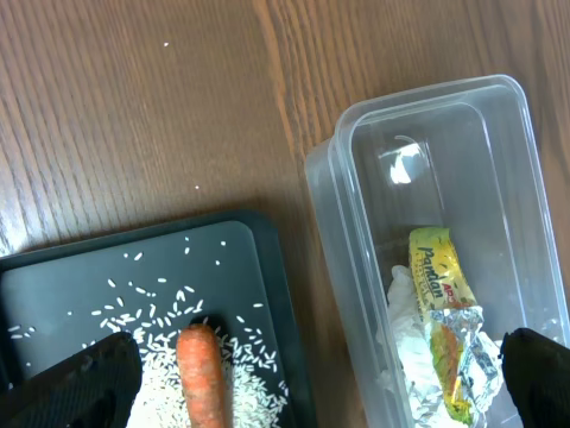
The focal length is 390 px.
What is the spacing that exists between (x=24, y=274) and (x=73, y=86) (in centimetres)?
12.4

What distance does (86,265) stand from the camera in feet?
0.863

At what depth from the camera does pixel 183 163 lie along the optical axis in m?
0.280

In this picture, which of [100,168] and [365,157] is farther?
[365,157]

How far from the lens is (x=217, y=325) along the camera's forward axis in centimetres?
28.4

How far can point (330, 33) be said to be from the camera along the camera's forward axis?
305mm

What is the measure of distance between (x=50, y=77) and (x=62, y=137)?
0.126 ft

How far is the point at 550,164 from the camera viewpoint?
363 mm

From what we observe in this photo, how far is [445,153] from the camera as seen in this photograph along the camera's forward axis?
12.10 inches

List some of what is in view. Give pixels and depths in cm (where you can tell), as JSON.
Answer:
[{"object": "tub", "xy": [340, 226]}, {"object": "black tray", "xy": [43, 285], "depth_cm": 25.8}, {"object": "wrapper", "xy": [444, 302], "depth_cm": 29.4}]

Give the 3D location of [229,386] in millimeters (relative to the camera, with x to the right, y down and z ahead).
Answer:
(-40, 127, 286)

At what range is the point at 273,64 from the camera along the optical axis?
29.4cm

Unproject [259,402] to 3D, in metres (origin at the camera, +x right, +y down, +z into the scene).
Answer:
(-0.019, 0.142, 0.292)

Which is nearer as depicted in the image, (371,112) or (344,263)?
(371,112)

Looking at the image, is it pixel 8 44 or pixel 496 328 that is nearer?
pixel 8 44

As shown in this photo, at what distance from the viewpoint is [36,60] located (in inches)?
10.14

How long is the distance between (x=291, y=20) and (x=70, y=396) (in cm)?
29.2

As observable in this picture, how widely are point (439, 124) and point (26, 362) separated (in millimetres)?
331
